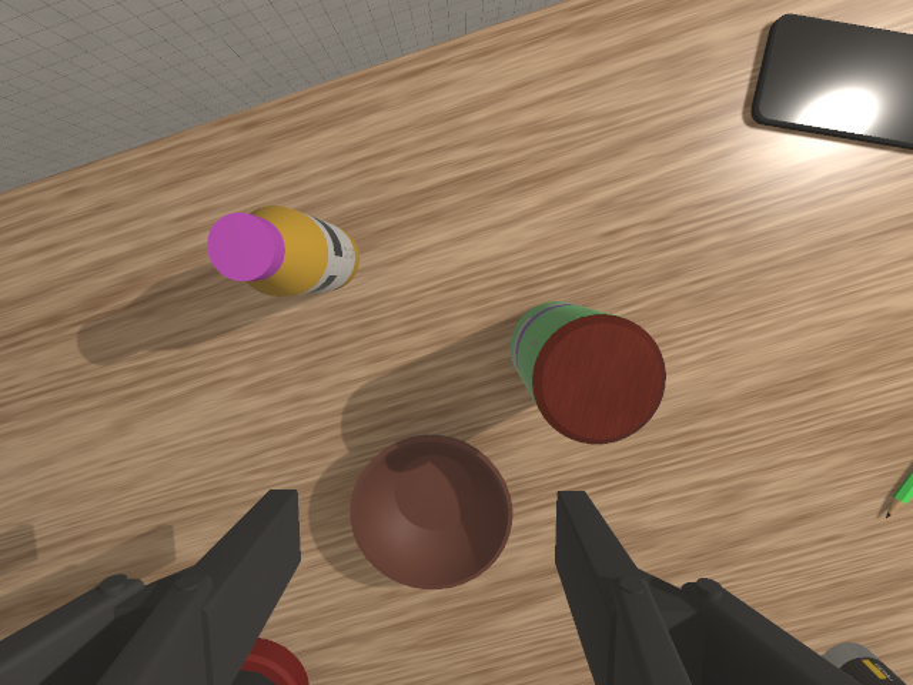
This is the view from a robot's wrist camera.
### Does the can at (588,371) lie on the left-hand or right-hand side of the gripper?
right

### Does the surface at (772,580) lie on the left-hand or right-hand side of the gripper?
right

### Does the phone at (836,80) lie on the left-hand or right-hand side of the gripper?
right

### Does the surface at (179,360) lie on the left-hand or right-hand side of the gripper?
left

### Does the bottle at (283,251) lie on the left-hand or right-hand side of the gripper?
left

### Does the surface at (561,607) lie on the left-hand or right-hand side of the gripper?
right

